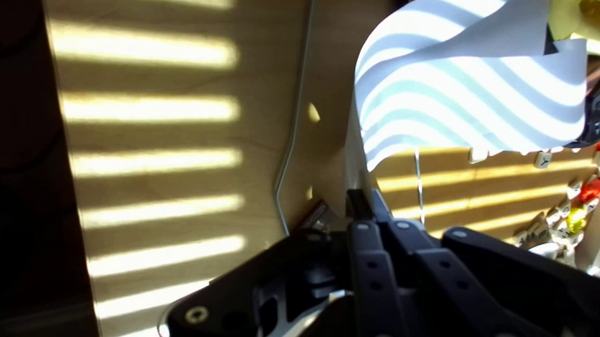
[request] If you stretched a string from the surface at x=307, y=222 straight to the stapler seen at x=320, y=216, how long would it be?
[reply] Just about 10 millimetres.
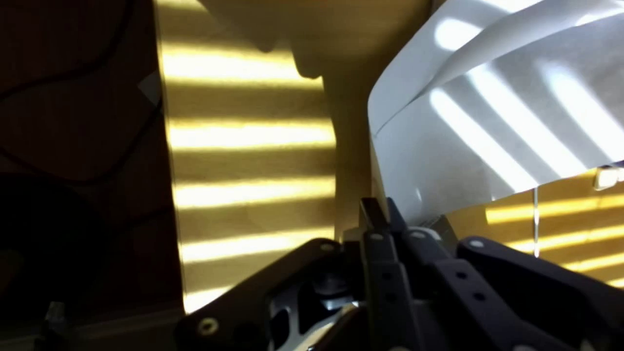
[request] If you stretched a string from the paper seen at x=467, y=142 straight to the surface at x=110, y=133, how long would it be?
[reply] Just about 847 millimetres.
